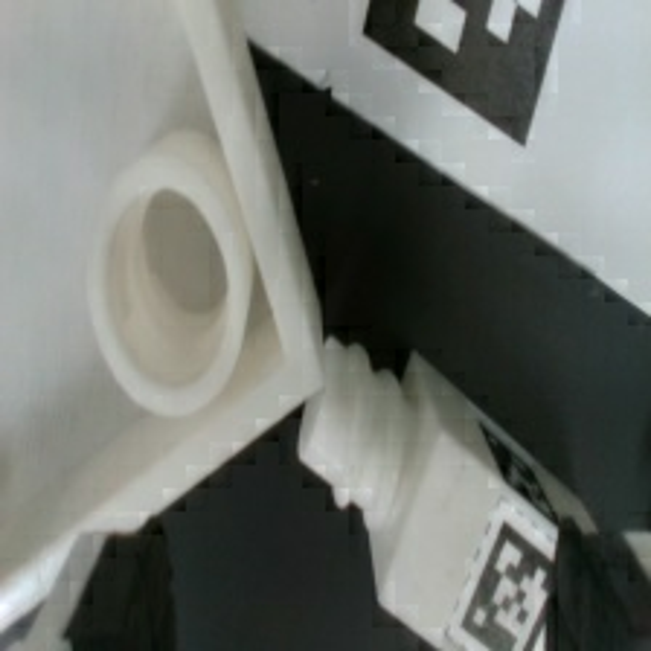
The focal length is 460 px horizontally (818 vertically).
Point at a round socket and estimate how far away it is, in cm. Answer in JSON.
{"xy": [175, 277], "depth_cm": 12.6}
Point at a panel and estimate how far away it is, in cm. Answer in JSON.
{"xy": [88, 146], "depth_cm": 12.2}
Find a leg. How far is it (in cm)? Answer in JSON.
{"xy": [437, 501], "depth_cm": 11.3}
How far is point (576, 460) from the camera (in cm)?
14.7
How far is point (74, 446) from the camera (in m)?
0.137
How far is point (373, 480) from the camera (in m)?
0.117
